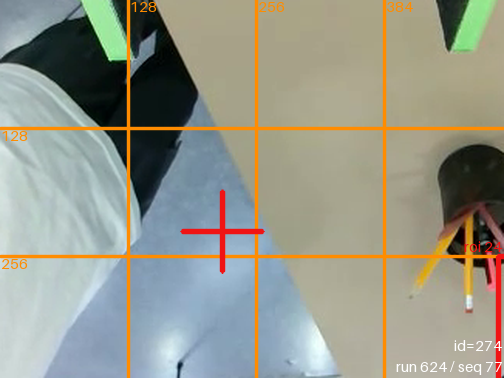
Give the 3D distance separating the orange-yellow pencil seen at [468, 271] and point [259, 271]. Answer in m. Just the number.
1.58
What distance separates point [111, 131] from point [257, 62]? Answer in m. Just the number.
0.36
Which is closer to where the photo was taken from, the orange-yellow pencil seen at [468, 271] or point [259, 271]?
orange-yellow pencil seen at [468, 271]
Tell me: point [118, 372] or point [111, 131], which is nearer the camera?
point [111, 131]
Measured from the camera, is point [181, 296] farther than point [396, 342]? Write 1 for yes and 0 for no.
1
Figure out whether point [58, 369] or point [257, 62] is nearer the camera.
point [257, 62]
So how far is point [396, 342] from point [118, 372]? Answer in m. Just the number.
2.27
